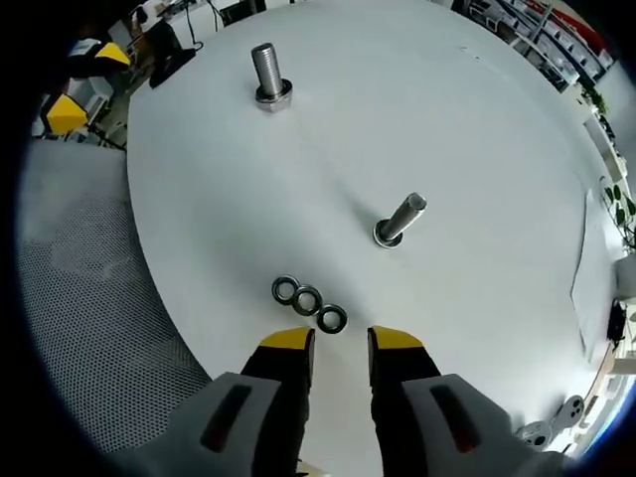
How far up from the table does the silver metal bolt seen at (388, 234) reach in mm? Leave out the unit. 62
